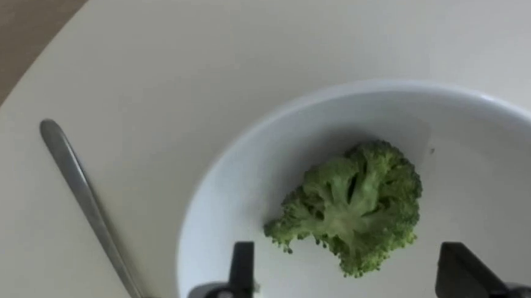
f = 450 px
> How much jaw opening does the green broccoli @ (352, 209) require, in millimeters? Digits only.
54
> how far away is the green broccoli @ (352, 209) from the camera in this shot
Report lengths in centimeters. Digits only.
19.2
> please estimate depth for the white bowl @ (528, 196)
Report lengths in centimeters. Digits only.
18.2
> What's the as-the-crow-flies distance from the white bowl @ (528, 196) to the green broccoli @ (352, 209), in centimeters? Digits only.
7.0
